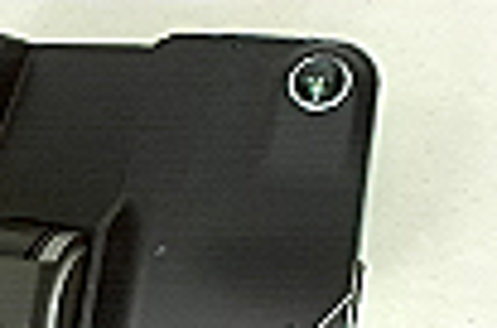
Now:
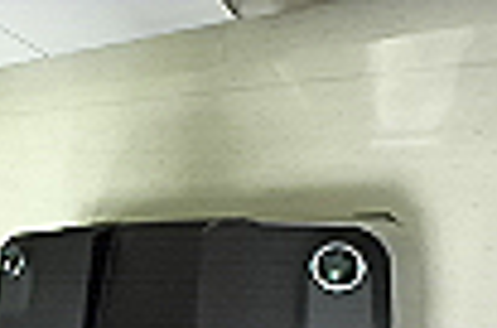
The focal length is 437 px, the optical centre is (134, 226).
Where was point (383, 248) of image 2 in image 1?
[376, 65]
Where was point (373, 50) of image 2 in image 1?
out of view
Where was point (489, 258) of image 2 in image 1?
[425, 152]
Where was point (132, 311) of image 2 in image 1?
[43, 141]
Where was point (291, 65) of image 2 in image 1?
out of view
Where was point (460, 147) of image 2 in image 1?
[420, 36]
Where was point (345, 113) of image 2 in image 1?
out of view
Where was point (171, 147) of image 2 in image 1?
out of view
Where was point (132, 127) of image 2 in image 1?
out of view
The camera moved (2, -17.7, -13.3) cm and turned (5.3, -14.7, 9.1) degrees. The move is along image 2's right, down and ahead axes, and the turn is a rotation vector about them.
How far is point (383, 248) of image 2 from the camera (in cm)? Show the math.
Match in image 1: (376, 65)
Lens distortion: small
Without the rotation = (376, 65) rotated by (-5.3, 14.7, -9.1) degrees = (504, 33)
Shift in y = 33 - 248 = -215 px
Pixels from centre = 33 - 226 = -193 px
Depth = (focal length * move down - pixels from centre * move ahead) / shift = (437 * (-17.7) - (-193) * (-13.3)) / (-215) = (-7734.9 - 2566.9) / (-215) = -10301.8 / (-215) = 47.9 cm
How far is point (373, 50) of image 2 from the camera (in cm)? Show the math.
Match in image 1: out of view, so can't triangulate
Estimated depth ≈ 75.8 cm
